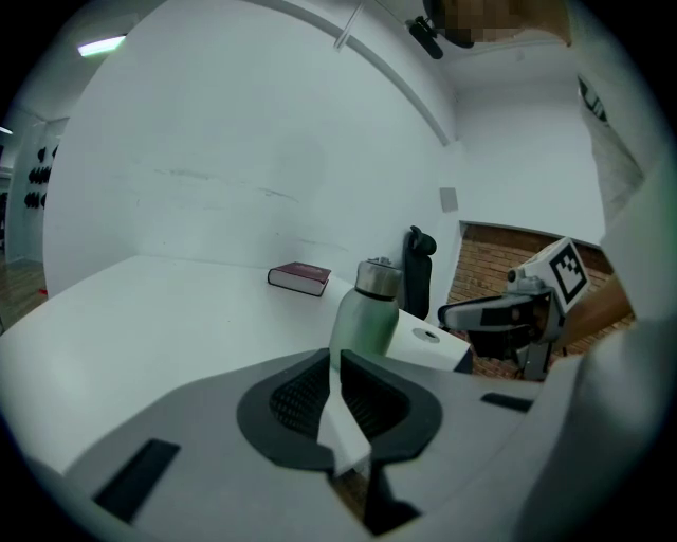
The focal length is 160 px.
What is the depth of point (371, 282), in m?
0.16
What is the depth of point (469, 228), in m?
1.30
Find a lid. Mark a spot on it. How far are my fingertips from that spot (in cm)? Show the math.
Where the fingertips would meet: at (349, 344), depth ≈ 11.0 cm
Lid: at (377, 275), depth ≈ 16.1 cm
Forward = object depth - fingertip depth = 16.1 - 11.0 = 5.1 cm
Right of the fingertips ≈ 3.2 cm
Down from the fingertips ≈ -4.8 cm
Distance = √(forward² + right² + down²) = √(5.1² + 3.2² + (-4.8)²) = 7.7 cm
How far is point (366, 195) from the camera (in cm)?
77.2
